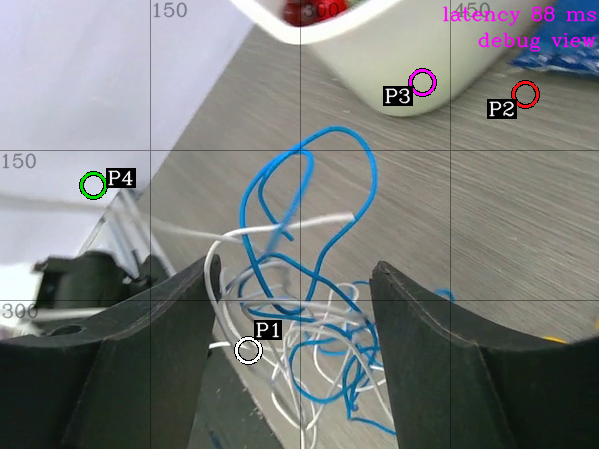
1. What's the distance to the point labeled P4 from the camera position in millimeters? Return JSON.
{"value_mm": 636}
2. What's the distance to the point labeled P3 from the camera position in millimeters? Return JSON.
{"value_mm": 288}
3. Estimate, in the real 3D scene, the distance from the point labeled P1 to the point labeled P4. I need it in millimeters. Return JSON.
{"value_mm": 454}
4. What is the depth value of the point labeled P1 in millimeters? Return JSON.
{"value_mm": 367}
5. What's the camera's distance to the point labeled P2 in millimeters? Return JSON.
{"value_mm": 290}
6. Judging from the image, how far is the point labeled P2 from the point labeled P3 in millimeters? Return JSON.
{"value_mm": 84}
